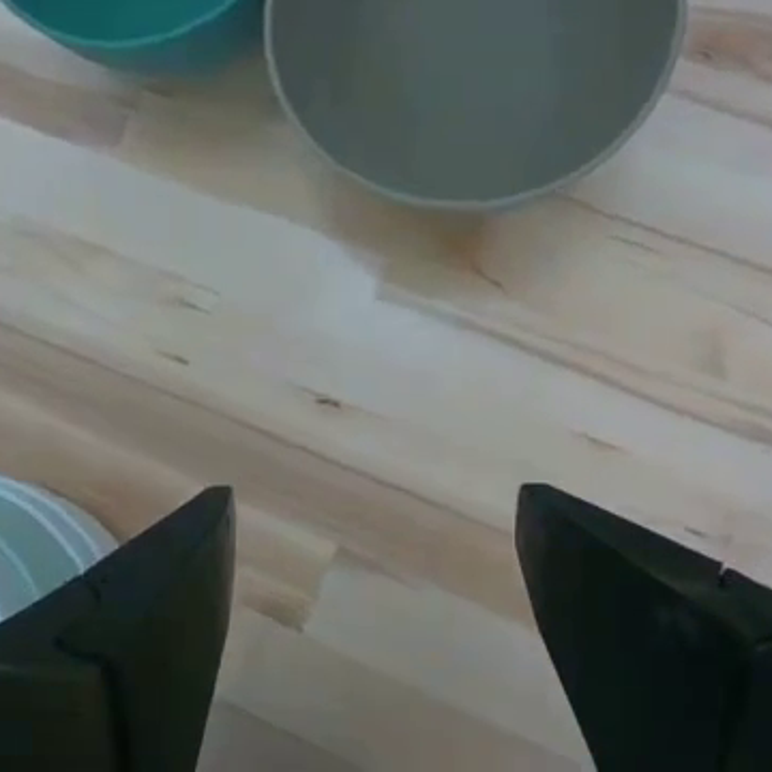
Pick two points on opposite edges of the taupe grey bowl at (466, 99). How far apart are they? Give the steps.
Physical size: about 13.2 cm
Edges: (284, 105), (652, 105)
Size in pixels = 652 - 284 = 368 px
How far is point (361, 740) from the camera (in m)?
0.310
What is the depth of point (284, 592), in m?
0.320
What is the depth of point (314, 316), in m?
0.328
